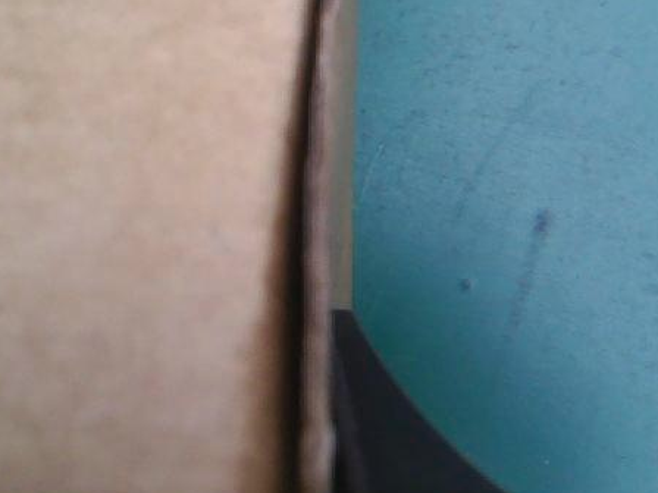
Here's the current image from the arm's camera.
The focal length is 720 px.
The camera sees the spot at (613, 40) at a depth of 0.29m.
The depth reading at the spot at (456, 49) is 0.31m.
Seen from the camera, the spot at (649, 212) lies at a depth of 0.28m.
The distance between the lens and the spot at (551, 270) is 0.29m.
